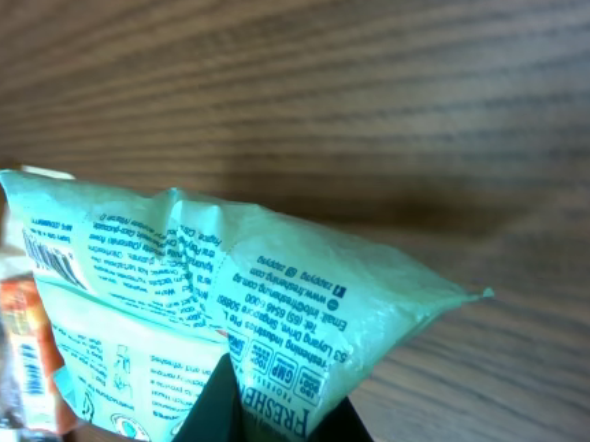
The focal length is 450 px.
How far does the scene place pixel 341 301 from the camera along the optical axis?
0.072m

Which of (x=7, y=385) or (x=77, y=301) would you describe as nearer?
(x=77, y=301)

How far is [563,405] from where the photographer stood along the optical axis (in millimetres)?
142

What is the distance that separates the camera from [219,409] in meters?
0.068

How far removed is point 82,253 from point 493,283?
12.3 centimetres

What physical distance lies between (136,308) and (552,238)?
0.121 m

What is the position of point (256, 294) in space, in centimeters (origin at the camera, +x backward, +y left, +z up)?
(-7.7, 0.7, -1.3)

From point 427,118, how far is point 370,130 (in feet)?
0.066

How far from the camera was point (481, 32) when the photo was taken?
13.7 centimetres

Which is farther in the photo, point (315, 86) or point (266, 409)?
point (315, 86)

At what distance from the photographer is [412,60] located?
148mm

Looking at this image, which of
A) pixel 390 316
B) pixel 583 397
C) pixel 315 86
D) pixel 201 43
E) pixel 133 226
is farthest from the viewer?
pixel 201 43

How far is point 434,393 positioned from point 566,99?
0.107 meters

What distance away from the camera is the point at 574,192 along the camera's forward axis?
0.132 metres

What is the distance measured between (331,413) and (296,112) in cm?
12.7

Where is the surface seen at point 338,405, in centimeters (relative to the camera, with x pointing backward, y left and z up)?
(-7.0, -0.7, -2.9)

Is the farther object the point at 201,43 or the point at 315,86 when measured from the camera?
the point at 201,43

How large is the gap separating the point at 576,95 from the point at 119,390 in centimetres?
14.9

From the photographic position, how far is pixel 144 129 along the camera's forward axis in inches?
8.35

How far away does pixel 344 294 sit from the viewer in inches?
2.86

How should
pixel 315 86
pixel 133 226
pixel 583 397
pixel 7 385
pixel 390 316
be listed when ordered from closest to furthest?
1. pixel 390 316
2. pixel 133 226
3. pixel 583 397
4. pixel 315 86
5. pixel 7 385

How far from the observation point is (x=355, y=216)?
16.7 centimetres

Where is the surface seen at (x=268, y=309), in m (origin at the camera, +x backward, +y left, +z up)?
(-0.075, 0.004, -0.015)
